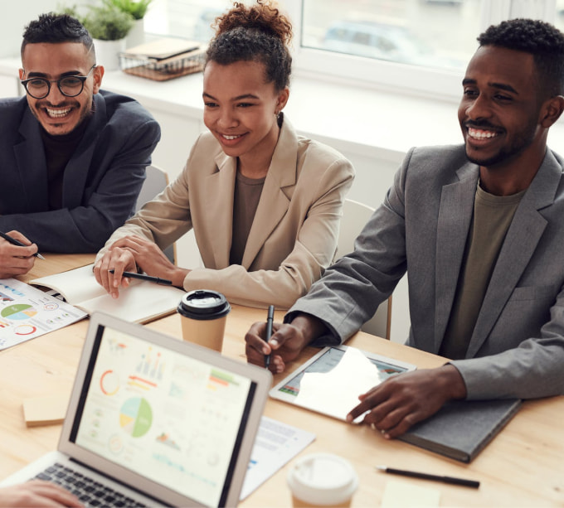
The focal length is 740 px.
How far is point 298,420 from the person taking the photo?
125 cm

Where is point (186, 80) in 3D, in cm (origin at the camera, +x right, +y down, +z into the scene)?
(-45, -81, 343)

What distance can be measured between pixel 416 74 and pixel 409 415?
2160 millimetres

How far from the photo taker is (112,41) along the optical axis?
3537 mm

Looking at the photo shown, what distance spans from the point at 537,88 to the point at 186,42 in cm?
231

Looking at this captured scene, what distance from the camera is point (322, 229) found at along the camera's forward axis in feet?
5.95

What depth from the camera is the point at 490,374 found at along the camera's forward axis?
4.28 ft

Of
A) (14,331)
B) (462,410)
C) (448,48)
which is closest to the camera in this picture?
(462,410)

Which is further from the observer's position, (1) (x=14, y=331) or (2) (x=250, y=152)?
(2) (x=250, y=152)

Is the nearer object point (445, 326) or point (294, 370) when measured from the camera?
point (294, 370)

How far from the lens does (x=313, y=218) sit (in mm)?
1834

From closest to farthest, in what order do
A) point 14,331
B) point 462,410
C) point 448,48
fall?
point 462,410 → point 14,331 → point 448,48

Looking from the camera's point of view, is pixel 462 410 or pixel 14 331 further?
pixel 14 331

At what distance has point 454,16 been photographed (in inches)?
116

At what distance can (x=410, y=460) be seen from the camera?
1.16 m

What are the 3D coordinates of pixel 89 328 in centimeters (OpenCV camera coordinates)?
(-28, 11, 107)

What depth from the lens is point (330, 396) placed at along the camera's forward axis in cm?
132

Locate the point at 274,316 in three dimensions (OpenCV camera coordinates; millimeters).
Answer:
(-16, 142, 1655)

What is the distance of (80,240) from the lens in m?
2.01

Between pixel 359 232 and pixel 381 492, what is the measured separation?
1039 millimetres

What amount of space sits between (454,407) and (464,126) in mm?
661

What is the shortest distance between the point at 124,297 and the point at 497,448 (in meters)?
0.90

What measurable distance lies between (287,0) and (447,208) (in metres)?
1.89
